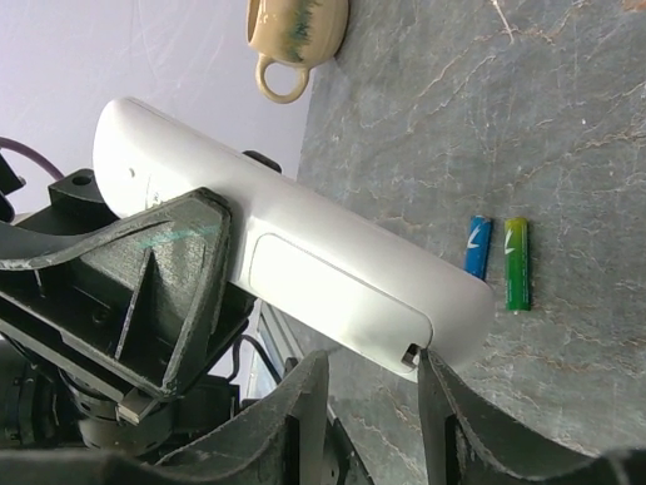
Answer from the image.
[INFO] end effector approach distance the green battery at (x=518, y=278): 6 centimetres
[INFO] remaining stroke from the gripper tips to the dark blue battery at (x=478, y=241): 10 centimetres
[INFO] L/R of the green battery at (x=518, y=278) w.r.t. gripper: right
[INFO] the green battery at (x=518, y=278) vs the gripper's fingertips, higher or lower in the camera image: higher
